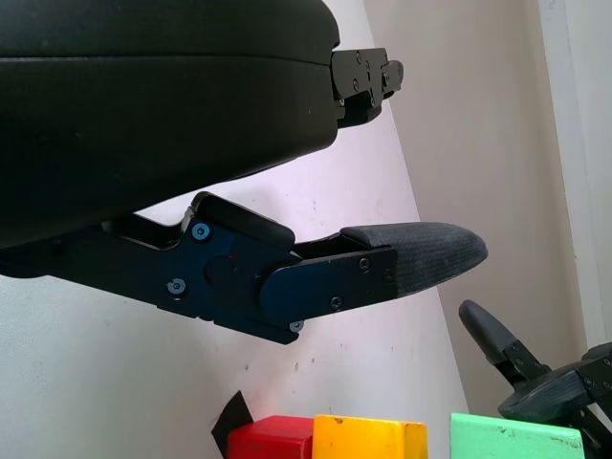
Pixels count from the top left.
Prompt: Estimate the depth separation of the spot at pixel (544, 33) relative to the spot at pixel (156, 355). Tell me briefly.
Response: The spot at pixel (544, 33) sits 22.8 cm further back.

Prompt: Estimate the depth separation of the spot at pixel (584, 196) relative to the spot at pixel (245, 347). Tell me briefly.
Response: The spot at pixel (584, 196) sits 21.8 cm further back.

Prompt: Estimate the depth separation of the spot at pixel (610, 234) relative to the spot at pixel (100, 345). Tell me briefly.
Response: The spot at pixel (610, 234) sits 30.8 cm further back.

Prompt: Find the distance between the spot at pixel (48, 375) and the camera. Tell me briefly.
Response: The spot at pixel (48, 375) sits about 13.7 cm away.

